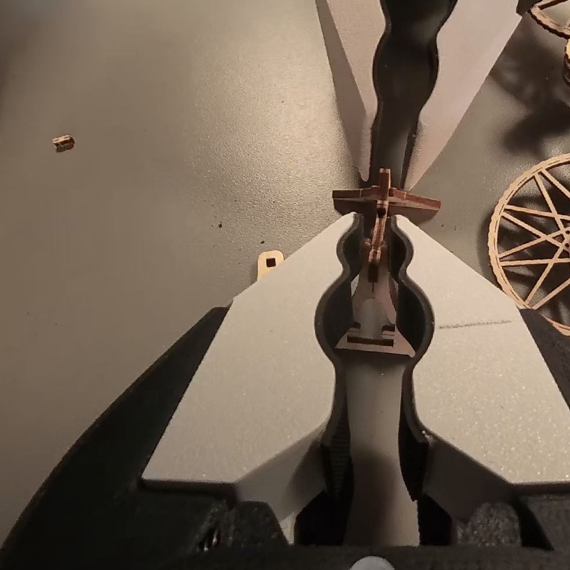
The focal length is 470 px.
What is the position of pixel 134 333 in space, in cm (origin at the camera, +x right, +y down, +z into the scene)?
(-4.6, 1.5, 17.1)

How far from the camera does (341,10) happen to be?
0.454 ft

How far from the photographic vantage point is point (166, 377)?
8.7cm

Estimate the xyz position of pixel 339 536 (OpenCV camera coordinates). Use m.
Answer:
(0.018, 0.071, 0.137)

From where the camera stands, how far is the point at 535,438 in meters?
0.065

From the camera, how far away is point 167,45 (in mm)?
215

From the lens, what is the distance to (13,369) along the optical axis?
174 mm

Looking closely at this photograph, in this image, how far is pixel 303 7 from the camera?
8.27 inches

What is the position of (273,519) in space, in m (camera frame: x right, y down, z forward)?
(0.000, 0.029, 0.063)

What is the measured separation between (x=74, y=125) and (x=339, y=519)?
0.179 m

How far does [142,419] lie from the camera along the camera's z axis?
8.1 cm

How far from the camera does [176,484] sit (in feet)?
0.231

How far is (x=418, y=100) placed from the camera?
182 mm
